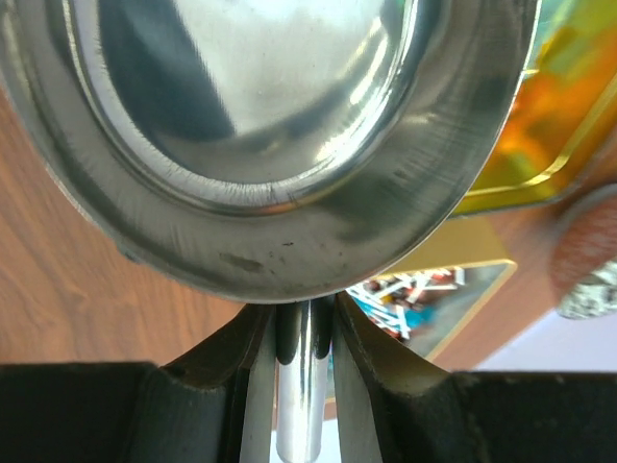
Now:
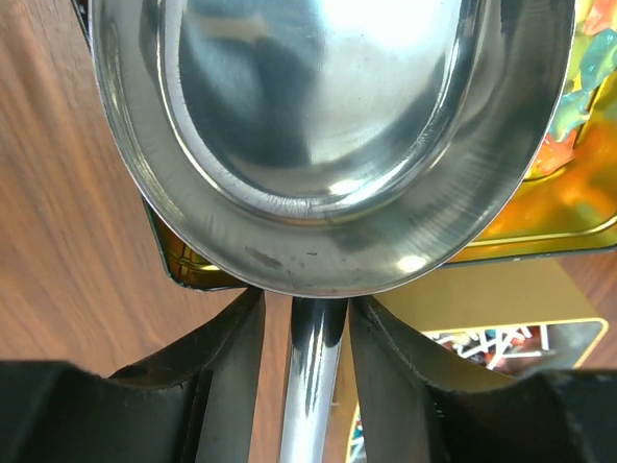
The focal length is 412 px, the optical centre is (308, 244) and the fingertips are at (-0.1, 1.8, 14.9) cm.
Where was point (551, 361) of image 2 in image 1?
[462, 292]
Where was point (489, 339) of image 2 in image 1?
[411, 276]
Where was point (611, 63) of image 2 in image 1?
[562, 17]
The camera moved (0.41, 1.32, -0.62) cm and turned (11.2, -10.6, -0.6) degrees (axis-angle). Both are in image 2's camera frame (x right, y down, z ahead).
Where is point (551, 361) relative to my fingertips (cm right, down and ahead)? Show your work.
In image 1: (462, 292)
Lens distortion: small
Corrected for the turn = (462, 292) rotated by (-11.2, 10.6, 0.6) degrees = (566, 388)
Shift in y = 388 - 361 = 27 px
Pixels from centre = 388 - 244 = 144 px
Depth = (focal length × move down - pixels from centre × move ahead) / shift = (412 × 1.32 - 144 × (-0.62)) / 27 = (543.84 - (-89.28)) / 27 = 633.12 / 27 = 23.4 cm
Right of the camera ≈ 14.0 cm
Down from the camera ≈ 6.7 cm
From the fingertips = (right, down, depth) - fingertips = (14.0, 6.7, 23.4) - (-0.1, 1.8, 14.9) = (14.1, 4.9, 8.5) cm
Between the fingers? no
